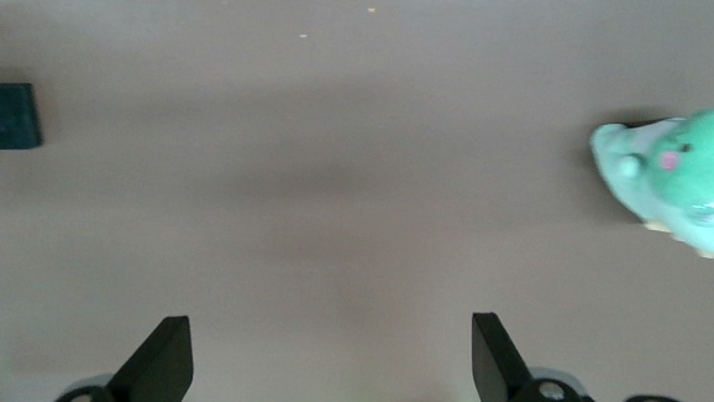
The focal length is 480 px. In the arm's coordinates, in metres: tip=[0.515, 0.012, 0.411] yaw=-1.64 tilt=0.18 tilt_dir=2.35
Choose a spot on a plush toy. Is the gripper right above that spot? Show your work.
Plush toy: at (683, 172)
Spot straight below the gripper: (393, 112)
Error right in the picture ≈ 0.248 m
Error up in the picture ≈ -0.021 m
Picture right, in the arm's axes = (cos(yaw), sin(yaw)) = (cos(-1.64), sin(-1.64)) = (-0.069, -0.998)
Picture up, in the arm's axes = (-sin(yaw), cos(yaw)) = (0.998, -0.069)
Move = error right · picture right + error up · picture up = 0.248 · (-0.069, -0.998) + (-0.021) · (0.998, -0.069) = (-0.038, -0.246) m
Target = tip + move = (0.515, 0.012) + (-0.038, -0.246) = (0.477, -0.234) m
Distance to move = √((-0.038)² + (-0.246)²) = 0.249 m
Lined up (within 0.02 m)? 0.249 ≥ 0.02, so no
